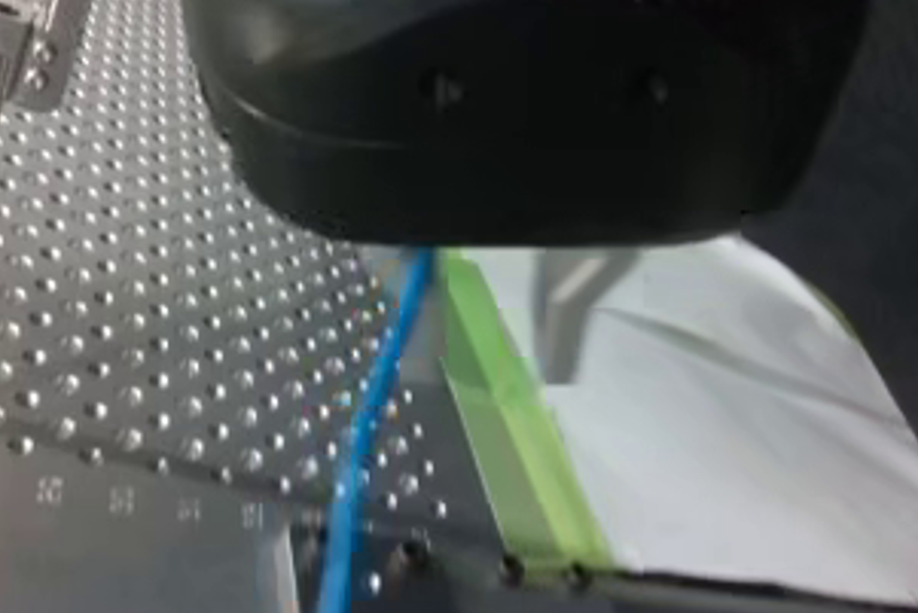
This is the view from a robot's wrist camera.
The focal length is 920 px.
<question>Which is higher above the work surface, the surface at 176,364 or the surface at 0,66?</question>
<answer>The surface at 0,66</answer>
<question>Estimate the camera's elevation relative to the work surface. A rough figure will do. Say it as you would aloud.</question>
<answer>Twenty-one centimetres</answer>
